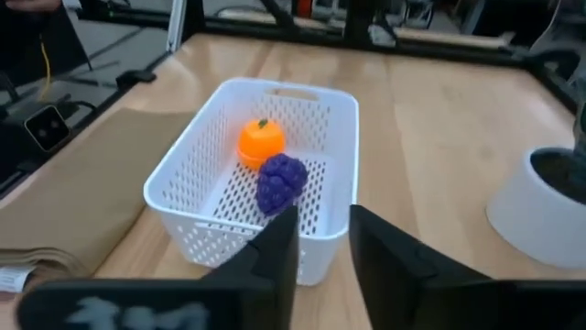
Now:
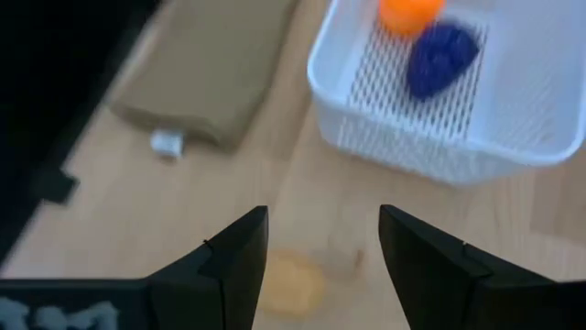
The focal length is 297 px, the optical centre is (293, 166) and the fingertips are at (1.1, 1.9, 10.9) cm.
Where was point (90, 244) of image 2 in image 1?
out of view
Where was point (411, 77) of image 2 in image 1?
[258, 196]
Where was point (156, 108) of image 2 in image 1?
[7, 244]
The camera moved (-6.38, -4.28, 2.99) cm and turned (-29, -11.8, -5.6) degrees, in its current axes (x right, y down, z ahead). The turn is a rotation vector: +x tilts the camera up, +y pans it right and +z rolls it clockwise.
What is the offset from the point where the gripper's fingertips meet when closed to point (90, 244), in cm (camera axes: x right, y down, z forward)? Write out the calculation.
Same point in image 1: out of view, so can't triangulate
Estimated depth ≈ 23.2 cm
Right of the camera ≈ -16.1 cm
Down from the camera ≈ 6.1 cm
From the fingertips = (right, down, depth) - fingertips = (-16.1, 6.1, 23.2) - (1.1, 1.9, 10.9) = (-17.2, 4.2, 12.3) cm
If I closed now, would that point be between the fingertips? no
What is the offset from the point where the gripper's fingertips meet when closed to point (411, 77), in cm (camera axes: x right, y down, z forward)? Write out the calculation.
Same point in image 1: (258, 196)
Lens distortion: small
Without the rotation = (258, 196) rotated by (29, 11.8, 5.6) degrees = (325, 38)
Parallax in x = 325 - 411 = -86 px
Pixels from centre = 325 - 293 = 32 px
Depth = (focal length * move right - pixels from centre * move ahead) / parallax = (297 * (-6.38) - 32 * 2.99) / (-86) = (-1894.86 - 95.68) / (-86) = -1990.54 / (-86) = 23.1 cm
Right of the camera = (x - centre x) * depth / focal length = (411 - 293) * 23.1 / 297 = 9.2 cm
Down from the camera = (y - centre y) * depth / focal length = (77 - 166) * 23.1 / 297 = -6.9 cm
From the fingertips = (right, down, depth) - fingertips = (9.2, -6.9, 23.1) - (1.1, 1.9, 10.9) = (8.1, -8.8, 12.2) cm
If I closed now, would that point be between the fingertips? no
